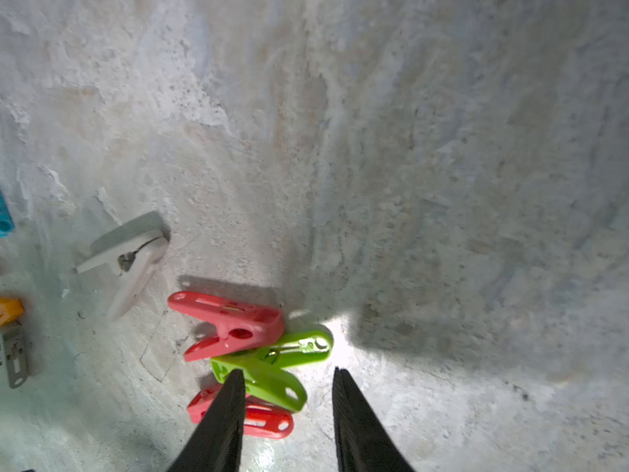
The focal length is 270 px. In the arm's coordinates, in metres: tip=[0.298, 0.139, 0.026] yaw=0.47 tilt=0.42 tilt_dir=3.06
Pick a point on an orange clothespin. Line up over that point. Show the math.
Orange clothespin: pixel (5, 308)
Going straight down, the gripper lands at: (299, 348)
Error right in the image: about -0.219 m
Error up in the image: about -0.025 m (measured parallel to the ground, though from here the point appears above the landing spot)
Image right, in the arm's axes = (cos(yaw), sin(yaw)) = (cos(0.47), sin(0.47)) = (0.892, 0.453)
Image up, in the arm's axes = (-sin(yaw), cos(yaw)) = (-0.453, 0.892)
Move = error right * image right + error up * image up = -0.219 * (0.892, 0.453) + (-0.025) * (-0.453, 0.892) = (-0.184, -0.122) m
New position = tip + move = (0.298, 0.139) + (-0.184, -0.122) = (0.114, 0.017) m
Distance to move = sqrt((-0.184)^2 + (-0.122)^2) = 0.221 m
Already lined up (within 0.02 m)? 0.221 >= 0.02, so no
